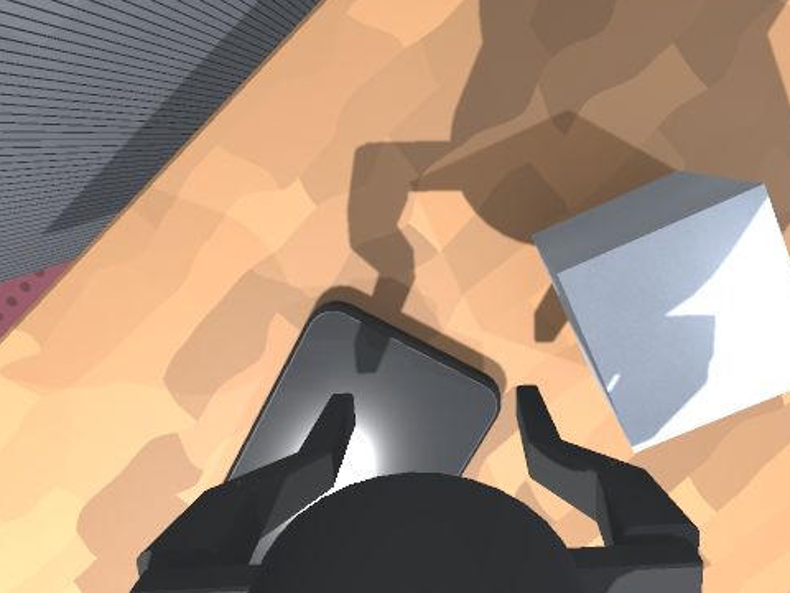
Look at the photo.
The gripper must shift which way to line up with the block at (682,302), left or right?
Right

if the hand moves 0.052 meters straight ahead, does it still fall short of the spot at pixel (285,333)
No

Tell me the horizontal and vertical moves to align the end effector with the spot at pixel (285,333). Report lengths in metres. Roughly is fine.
0.05 meters left; 0.02 meters up

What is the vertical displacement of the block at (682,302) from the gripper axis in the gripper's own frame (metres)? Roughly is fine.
0.04 meters up

